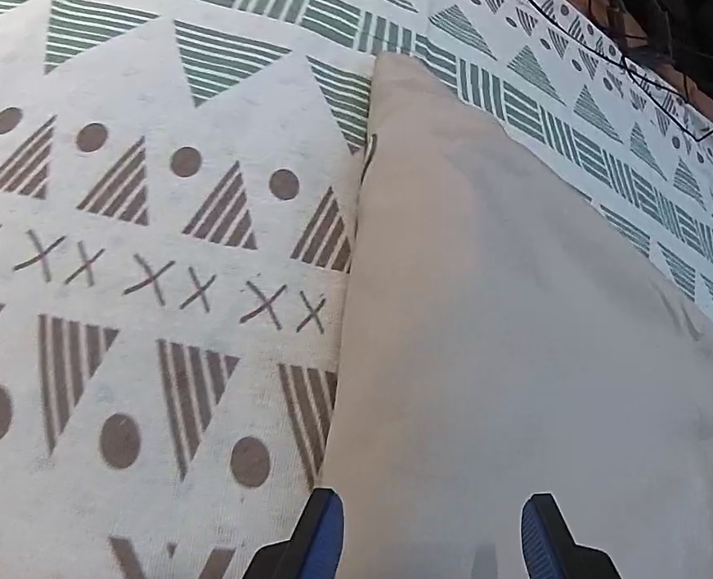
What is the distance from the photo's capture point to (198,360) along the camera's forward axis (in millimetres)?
165

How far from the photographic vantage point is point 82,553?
4.63 inches

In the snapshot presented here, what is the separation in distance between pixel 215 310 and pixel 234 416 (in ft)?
0.13

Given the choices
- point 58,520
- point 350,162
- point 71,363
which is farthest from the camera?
point 350,162

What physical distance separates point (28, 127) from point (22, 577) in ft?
0.54

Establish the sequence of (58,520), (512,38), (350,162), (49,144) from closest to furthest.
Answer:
(58,520), (49,144), (350,162), (512,38)

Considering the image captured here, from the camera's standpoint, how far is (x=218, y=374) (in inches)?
6.53

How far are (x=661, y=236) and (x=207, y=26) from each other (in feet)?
1.23

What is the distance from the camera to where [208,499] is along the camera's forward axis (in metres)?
0.14

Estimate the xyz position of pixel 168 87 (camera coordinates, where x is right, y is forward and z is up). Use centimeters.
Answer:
(-8.8, 21.0, 9.5)

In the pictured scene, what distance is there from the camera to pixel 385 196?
0.20 meters

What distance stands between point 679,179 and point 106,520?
573mm

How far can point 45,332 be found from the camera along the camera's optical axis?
144 millimetres

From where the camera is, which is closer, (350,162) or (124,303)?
(124,303)

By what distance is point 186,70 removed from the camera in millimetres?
219

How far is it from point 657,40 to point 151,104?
728mm

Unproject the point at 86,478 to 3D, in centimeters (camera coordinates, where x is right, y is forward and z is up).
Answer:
(-8.4, 12.9, -5.2)

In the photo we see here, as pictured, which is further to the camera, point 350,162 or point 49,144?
point 350,162

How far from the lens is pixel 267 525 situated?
5.78 inches

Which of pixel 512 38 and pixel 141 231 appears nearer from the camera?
pixel 141 231

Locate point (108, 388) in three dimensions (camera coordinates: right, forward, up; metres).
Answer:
(-0.080, 0.146, -0.028)

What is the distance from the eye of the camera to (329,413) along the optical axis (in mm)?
176

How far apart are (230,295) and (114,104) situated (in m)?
0.10
